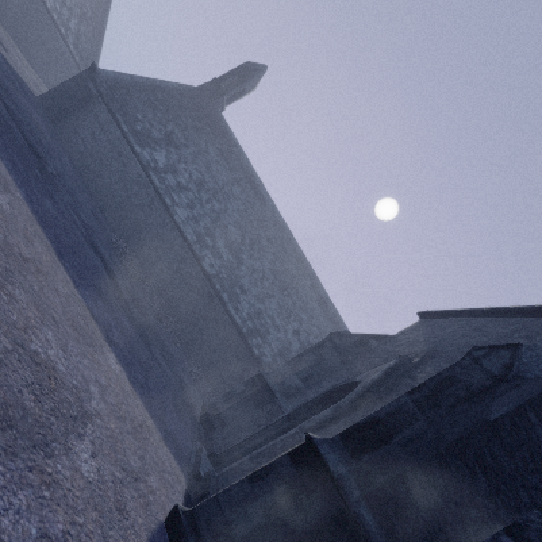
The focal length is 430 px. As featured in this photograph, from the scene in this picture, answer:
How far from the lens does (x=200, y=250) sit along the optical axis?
70.0 feet

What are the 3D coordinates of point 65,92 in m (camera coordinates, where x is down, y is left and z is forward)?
(-8.61, 10.07, 21.11)

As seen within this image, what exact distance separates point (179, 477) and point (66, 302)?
3.76 metres

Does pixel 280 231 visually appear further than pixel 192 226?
Yes

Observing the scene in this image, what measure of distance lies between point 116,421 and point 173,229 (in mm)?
15926

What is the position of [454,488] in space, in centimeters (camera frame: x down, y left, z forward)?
(331, -275, 655)

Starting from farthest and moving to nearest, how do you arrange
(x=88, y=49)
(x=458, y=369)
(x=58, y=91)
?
1. (x=88, y=49)
2. (x=58, y=91)
3. (x=458, y=369)

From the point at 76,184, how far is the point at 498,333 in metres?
15.3

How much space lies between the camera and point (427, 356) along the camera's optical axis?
10040mm

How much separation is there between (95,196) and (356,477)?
756 inches

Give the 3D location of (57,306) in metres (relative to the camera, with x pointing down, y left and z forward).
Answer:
(0.55, 3.37, 6.47)

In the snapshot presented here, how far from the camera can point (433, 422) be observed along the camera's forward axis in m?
5.76

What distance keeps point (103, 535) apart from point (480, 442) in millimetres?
5546

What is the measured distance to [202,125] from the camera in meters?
26.7

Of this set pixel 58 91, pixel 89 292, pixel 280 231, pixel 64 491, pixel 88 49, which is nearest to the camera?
pixel 64 491

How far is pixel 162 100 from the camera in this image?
24978 millimetres

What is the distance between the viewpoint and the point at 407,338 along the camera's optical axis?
12386 millimetres

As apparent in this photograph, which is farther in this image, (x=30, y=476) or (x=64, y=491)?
(x=64, y=491)

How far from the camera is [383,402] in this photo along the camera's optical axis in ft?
28.2

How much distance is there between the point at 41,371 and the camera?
15.2 ft

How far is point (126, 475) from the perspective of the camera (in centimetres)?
525

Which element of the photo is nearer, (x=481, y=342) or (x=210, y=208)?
(x=481, y=342)

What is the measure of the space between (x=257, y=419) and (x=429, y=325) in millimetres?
5505
